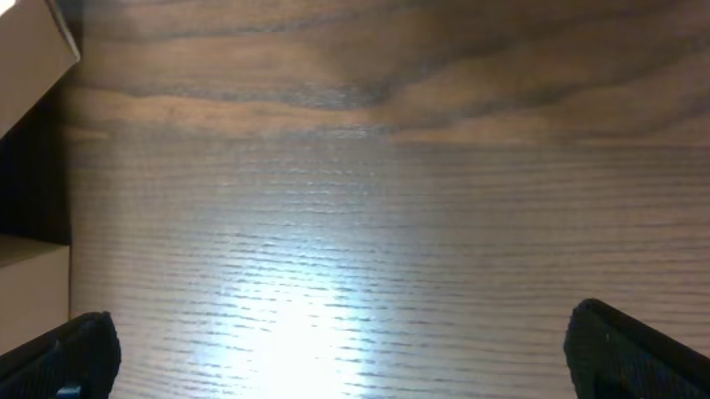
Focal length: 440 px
What is the direct line distance between the surface at (675, 249) and the surface at (520, 35)?
Roughly 10.3 centimeters.
Depth reading at the surface at (259, 363)?
Roughly 21.4 centimeters.
depth from camera for the surface at (468, 125)
Roughly 18.1 centimeters.
ok so the surface at (352, 360) and the surface at (520, 35), which one is further away from the camera in this shot
The surface at (352, 360).
distance camera the surface at (154, 16)
Roughly 19.6 centimeters.
